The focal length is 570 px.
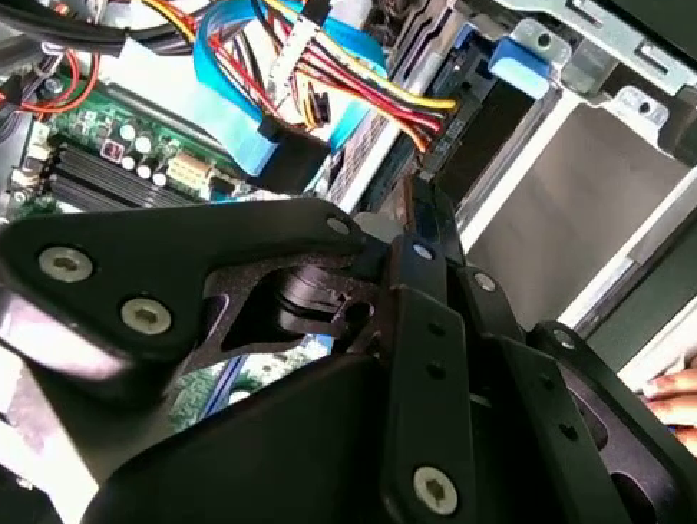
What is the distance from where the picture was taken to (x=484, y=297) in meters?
0.122

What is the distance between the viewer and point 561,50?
147mm

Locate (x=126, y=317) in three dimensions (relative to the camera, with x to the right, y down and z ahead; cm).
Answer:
(-2.7, 0.7, 7.1)

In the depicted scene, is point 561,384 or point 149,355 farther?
point 561,384

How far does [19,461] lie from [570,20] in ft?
0.465

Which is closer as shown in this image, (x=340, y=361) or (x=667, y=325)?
(x=340, y=361)

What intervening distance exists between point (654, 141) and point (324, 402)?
0.135 meters

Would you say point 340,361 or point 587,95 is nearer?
point 340,361

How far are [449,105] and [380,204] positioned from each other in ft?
0.129

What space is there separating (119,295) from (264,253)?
2.9 centimetres

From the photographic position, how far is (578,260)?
0.222 metres

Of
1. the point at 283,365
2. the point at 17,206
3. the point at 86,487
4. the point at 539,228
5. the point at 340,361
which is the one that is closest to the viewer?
the point at 86,487

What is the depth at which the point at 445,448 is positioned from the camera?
0.071 m

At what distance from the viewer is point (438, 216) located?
0.147 metres

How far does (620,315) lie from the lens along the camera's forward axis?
0.566 ft

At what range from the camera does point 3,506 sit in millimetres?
333

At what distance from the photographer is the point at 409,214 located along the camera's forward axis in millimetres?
144

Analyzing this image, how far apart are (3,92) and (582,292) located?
26.3 cm

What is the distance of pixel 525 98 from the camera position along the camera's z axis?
0.160 meters

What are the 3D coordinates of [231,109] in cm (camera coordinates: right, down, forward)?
(-2.3, -2.9, 11.0)

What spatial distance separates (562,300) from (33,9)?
0.770 feet

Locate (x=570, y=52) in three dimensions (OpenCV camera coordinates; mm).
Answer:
(59, -56, 147)

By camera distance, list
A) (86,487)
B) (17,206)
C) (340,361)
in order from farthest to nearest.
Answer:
(17,206), (340,361), (86,487)
